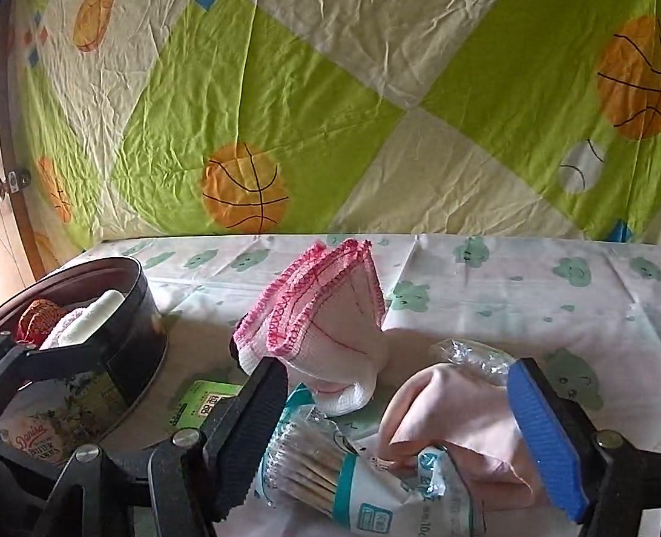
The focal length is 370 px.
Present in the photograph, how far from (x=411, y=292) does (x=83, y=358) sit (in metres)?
0.291

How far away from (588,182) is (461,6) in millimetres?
261

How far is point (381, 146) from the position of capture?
0.438 metres

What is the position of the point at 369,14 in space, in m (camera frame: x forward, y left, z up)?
(0.354, -0.032, 0.291)

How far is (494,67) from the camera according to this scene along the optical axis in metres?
0.346

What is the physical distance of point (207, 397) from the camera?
22.0 centimetres

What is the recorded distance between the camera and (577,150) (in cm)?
35.4

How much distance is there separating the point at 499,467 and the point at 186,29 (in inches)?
23.42

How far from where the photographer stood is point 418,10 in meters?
0.335

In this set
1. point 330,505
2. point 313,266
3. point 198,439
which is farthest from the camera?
point 313,266

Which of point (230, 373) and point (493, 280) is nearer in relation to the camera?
point (230, 373)

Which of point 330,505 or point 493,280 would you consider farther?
point 493,280

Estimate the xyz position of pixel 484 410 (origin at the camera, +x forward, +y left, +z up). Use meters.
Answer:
(0.158, -0.071, -0.069)

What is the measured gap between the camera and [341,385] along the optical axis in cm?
21.5

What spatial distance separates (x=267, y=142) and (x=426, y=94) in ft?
0.702

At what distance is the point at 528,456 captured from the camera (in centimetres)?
13.9

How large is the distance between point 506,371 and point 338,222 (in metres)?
0.379

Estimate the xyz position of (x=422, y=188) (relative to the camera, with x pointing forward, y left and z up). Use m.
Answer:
(0.457, -0.115, 0.102)

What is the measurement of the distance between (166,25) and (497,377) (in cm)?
59.9

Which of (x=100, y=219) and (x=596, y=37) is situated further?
(x=100, y=219)

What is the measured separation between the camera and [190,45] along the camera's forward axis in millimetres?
436

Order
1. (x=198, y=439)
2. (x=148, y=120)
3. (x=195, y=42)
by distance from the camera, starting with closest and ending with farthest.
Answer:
(x=198, y=439) < (x=195, y=42) < (x=148, y=120)

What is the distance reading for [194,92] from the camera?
467 millimetres
